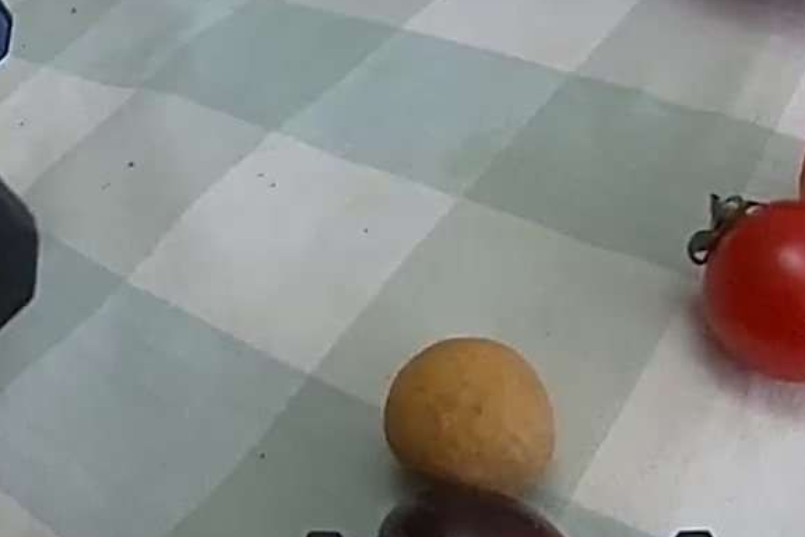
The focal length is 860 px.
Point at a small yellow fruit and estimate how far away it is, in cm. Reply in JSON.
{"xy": [467, 404], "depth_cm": 12.6}
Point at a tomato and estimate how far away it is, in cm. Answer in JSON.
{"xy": [793, 284], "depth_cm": 13.2}
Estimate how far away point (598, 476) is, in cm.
13.9
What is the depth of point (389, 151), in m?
0.193
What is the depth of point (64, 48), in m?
0.241
